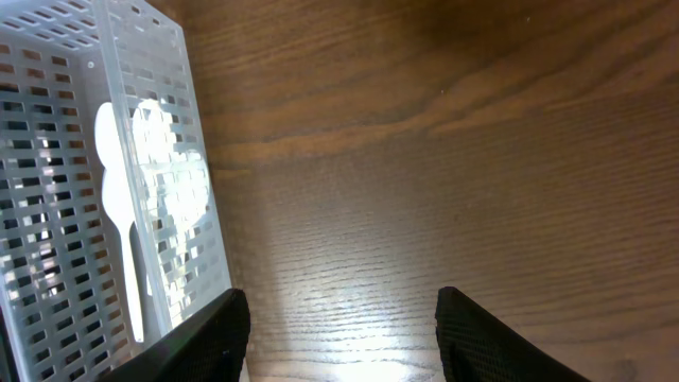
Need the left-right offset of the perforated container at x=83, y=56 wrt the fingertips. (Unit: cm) left by 21.4 centimetres
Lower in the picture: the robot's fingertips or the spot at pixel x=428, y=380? the spot at pixel x=428, y=380
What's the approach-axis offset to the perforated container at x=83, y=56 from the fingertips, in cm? 23.4 centimetres
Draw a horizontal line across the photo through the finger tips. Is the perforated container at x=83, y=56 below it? no
